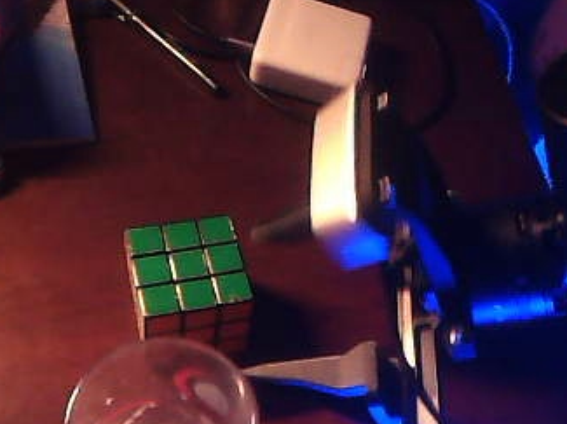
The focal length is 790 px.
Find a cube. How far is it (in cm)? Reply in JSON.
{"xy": [191, 287], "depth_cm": 41.2}
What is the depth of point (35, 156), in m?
0.510
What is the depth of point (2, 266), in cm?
46.4
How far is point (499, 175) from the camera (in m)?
0.583
